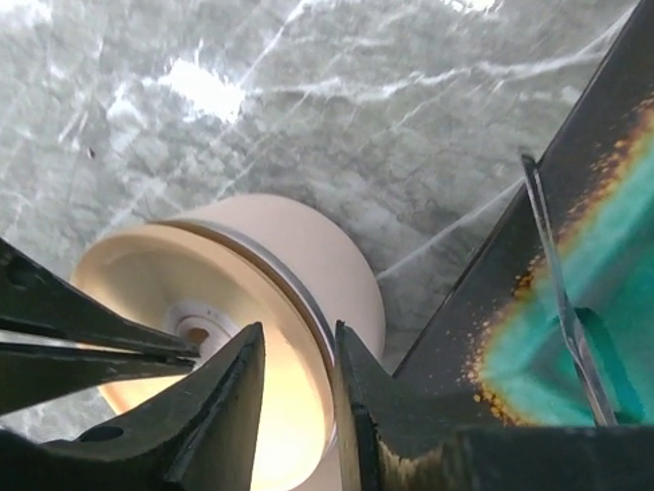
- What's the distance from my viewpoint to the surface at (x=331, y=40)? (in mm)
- Roughly 211 millimeters
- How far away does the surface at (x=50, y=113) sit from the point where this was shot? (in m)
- Roughly 0.282 meters
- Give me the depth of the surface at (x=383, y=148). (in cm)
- Roughly 21.5 centimeters
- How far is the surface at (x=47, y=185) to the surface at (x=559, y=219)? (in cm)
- Roughly 26.9 centimeters
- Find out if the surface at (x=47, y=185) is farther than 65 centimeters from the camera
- No
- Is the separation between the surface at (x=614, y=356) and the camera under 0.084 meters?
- No
